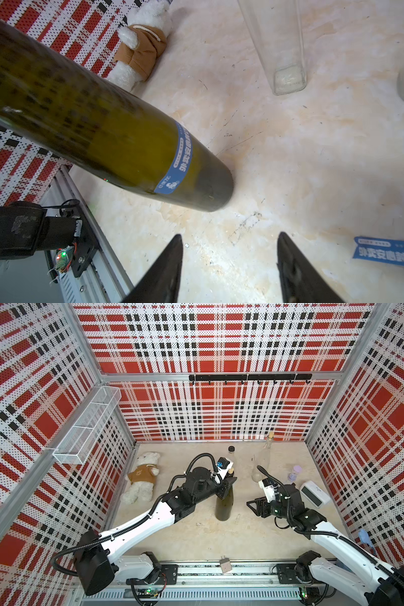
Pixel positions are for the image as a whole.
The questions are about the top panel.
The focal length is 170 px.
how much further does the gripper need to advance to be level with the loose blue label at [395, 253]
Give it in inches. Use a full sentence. In the pointing direction, the distance still to close between the jaws and the loose blue label at [395, 253] is 1.7 inches.
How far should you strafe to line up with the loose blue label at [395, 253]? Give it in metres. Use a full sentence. The lateral shift required before the jaws line up with the loose blue label at [395, 253] is 0.164 metres right.
